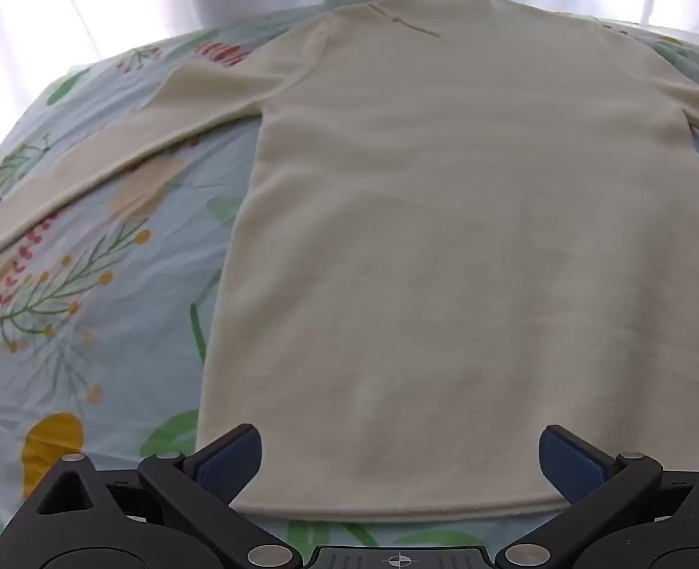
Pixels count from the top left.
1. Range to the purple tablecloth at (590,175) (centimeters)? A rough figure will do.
I don't see a purple tablecloth.
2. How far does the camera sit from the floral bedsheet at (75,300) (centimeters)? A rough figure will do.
That's 29 centimetres.
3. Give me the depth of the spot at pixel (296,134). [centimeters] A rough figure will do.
I'd estimate 34 centimetres.
